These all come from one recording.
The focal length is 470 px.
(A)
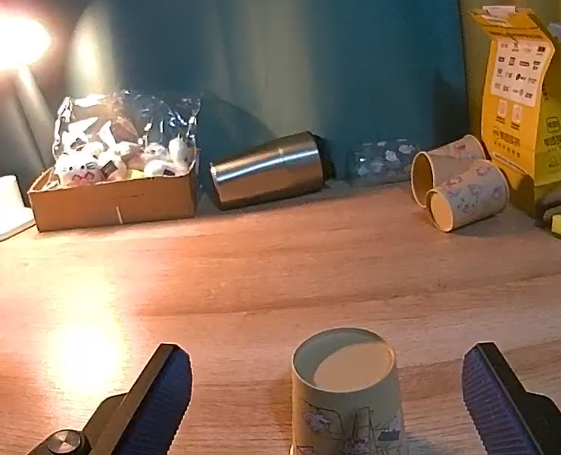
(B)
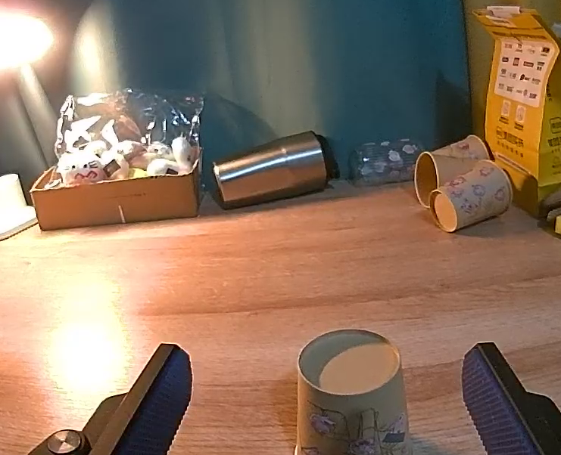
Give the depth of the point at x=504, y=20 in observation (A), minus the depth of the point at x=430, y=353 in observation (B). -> 13.2cm
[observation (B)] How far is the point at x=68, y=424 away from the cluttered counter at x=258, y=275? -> 24.6cm
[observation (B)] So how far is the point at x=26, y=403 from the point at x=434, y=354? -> 32.8cm
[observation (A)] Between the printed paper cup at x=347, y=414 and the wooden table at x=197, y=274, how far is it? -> 31.1cm
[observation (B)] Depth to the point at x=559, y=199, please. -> 47.1cm
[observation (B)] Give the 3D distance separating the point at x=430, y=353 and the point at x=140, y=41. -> 58.5cm
